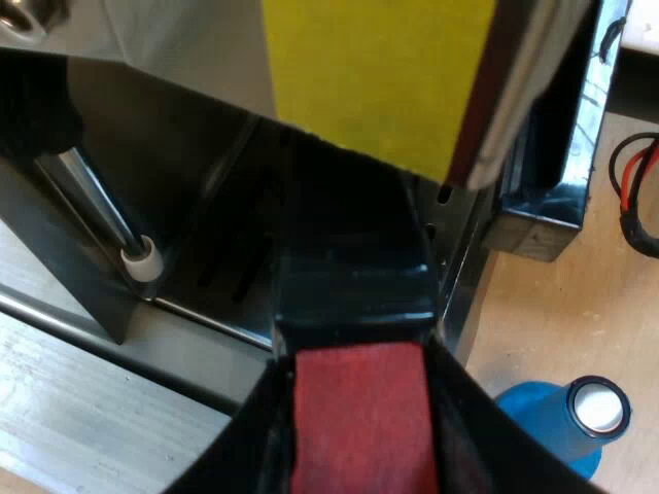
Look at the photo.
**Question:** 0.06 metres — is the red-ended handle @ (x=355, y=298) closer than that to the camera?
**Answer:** No

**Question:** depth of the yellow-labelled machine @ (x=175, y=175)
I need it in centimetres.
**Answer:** I'd estimate 25 centimetres.

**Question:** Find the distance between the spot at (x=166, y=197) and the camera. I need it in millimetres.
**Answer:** Close to 245 millimetres.

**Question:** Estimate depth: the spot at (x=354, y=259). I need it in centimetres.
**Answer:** Roughly 10 centimetres.

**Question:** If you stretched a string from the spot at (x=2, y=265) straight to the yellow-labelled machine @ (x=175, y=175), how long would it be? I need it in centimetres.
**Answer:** That's roughly 8 centimetres.

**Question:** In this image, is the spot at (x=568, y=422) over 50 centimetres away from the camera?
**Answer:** No

